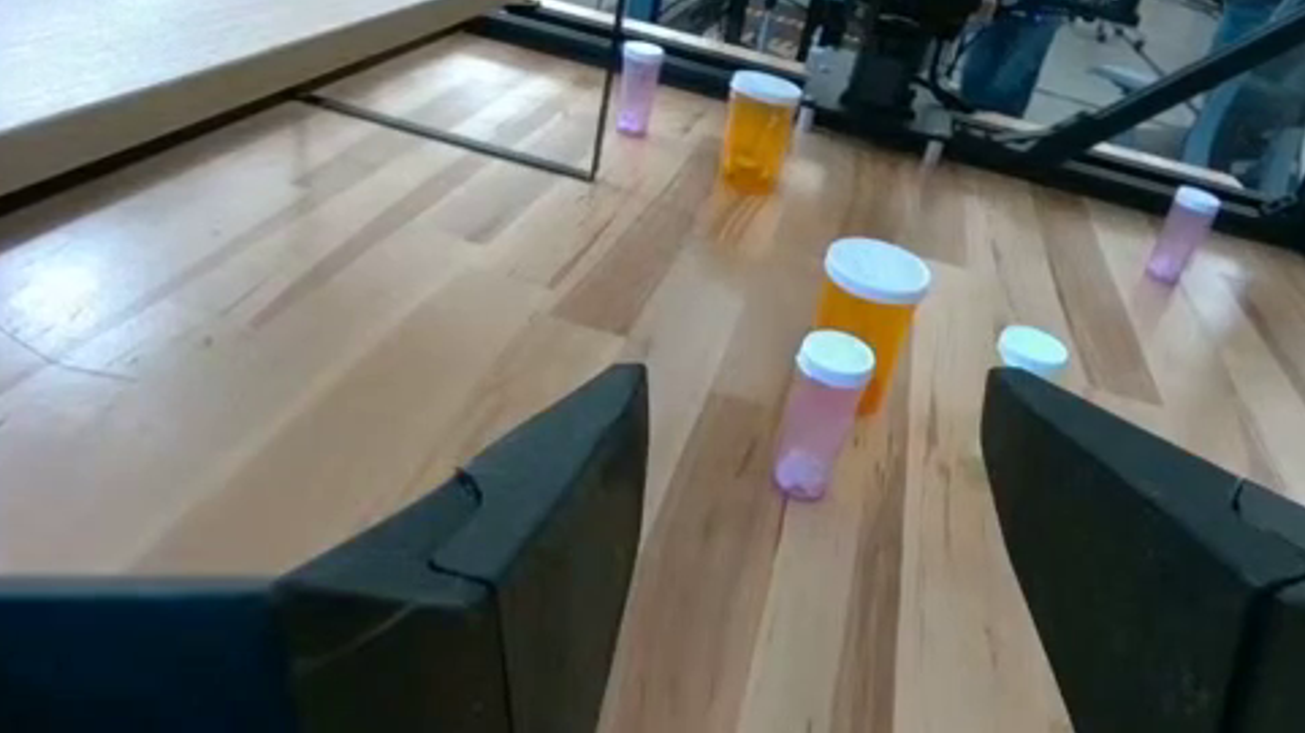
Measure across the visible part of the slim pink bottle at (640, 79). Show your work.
Physical size ~ 6.4 cm
Opposite edges: (634, 135), (644, 46)
Apparent size = sqrt((644 - 634)**2 + (135 - 46)**2) = 90 px
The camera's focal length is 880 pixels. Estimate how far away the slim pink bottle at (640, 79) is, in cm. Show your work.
Depth = focal length * physical size / apparent size = 880 * 6.4 / 90 = 62.6 cm
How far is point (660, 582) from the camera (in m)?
0.287
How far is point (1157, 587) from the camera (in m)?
0.070
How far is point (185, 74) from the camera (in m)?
0.196
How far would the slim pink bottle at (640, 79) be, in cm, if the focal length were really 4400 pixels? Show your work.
Depth = focal length * physical size / apparent size = 4400 * 6.4 / 90 = 312.9 cm
